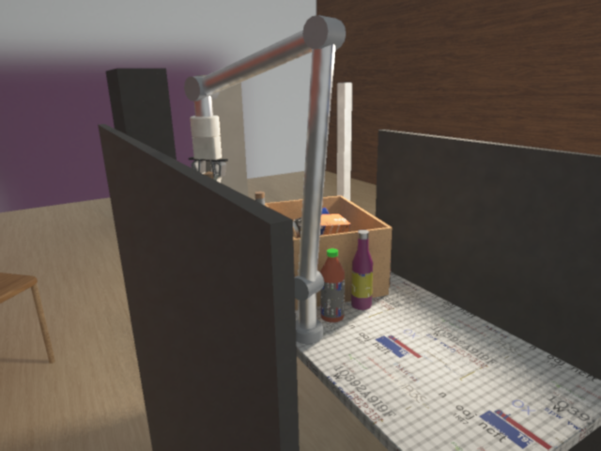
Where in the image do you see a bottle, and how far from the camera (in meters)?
[332,288], 1.150 meters

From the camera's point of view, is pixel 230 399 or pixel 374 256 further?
pixel 374 256

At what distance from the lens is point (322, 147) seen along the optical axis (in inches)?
36.50

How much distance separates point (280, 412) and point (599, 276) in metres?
1.080

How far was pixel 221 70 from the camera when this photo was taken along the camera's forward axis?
1030 mm

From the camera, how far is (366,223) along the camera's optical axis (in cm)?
141.1

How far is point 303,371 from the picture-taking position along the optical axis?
6.665ft

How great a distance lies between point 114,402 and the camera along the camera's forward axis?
1.860m

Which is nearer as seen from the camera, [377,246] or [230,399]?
[230,399]

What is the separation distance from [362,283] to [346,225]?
0.220 m

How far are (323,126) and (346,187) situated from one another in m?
2.052

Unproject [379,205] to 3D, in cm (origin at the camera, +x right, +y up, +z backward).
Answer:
(33.8, 8.6, -182.6)

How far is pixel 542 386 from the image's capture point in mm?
921

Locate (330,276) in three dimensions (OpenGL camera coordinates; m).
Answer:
(0.079, -0.136, -1.140)

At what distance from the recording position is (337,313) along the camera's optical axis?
1176 mm

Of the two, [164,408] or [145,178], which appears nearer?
[145,178]

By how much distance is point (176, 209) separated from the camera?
58.6cm

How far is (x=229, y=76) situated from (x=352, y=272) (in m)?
0.618
